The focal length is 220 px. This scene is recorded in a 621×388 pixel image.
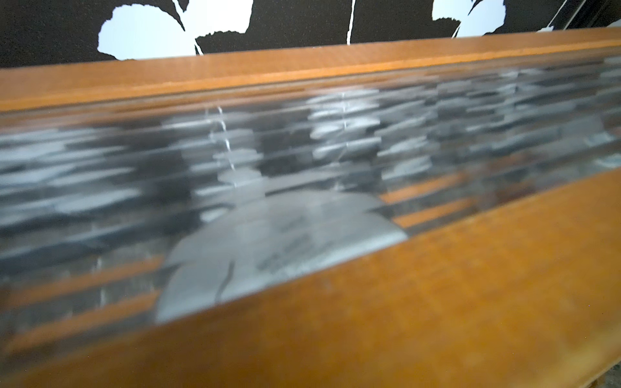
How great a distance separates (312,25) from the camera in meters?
0.28

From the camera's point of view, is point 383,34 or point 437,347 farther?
point 383,34

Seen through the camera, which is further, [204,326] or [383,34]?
[383,34]

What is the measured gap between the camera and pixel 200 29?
0.24m

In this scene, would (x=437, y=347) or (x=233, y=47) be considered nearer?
(x=437, y=347)

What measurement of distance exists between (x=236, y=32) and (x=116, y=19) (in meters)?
0.12

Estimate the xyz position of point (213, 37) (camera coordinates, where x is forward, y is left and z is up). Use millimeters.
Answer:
(252, 106, 164)

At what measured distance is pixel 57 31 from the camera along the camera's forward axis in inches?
8.20

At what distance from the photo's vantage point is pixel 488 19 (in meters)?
0.35

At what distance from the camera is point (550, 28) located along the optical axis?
0.41 meters

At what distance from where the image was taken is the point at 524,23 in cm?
37.7

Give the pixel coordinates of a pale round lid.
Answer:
[268,241]

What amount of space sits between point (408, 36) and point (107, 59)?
39.0 centimetres

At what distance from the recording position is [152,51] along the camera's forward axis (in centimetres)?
24.2

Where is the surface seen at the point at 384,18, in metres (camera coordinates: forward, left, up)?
(0.298, -0.109, 0.218)

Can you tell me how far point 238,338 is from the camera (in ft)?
0.21

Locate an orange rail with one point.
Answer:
[437, 302]

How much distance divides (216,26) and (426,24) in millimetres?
298

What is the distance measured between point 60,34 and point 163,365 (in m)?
0.31
